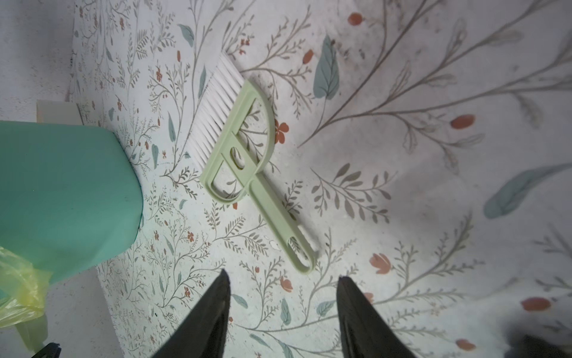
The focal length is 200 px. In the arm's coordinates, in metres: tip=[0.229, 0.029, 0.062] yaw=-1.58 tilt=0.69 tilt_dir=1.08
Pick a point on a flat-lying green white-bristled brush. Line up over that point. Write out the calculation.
Flat-lying green white-bristled brush: at (247, 161)
Where the gripper would land: (328, 242)
Error right in the image ≈ -0.071 m
Error up in the image ≈ 0.047 m
Image right, in the arm's axes = (cos(yaw), sin(yaw)) = (cos(-1.58), sin(-1.58)) = (-0.009, -1.000)
Image up, in the arm's axes = (-sin(yaw), cos(yaw)) = (1.000, -0.009)
Move = error right × image right + error up × image up = -0.071 × (-0.009, -1.000) + 0.047 × (1.000, -0.009) = (0.048, 0.071) m
Goal = tip + move = (0.229, 0.029) + (0.048, 0.071) = (0.277, 0.100) m
Distance to move = √(0.048² + 0.071²) = 0.086 m
Lined up before moving (within 0.02 m)? 0.086 ≥ 0.02, so no
